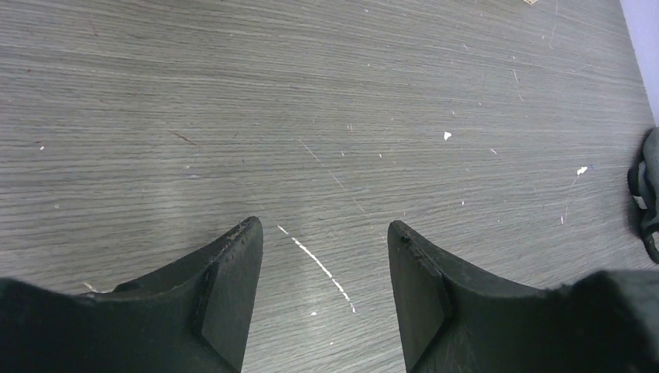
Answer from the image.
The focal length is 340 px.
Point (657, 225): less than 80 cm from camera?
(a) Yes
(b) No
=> (a)
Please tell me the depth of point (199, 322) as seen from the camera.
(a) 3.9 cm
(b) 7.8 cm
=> (b)
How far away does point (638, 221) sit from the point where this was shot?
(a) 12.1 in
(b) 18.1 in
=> (b)
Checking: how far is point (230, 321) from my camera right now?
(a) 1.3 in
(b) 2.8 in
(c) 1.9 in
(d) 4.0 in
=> (d)
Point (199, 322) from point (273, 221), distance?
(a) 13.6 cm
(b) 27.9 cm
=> (a)
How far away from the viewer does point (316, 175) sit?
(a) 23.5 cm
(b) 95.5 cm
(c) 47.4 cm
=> (a)
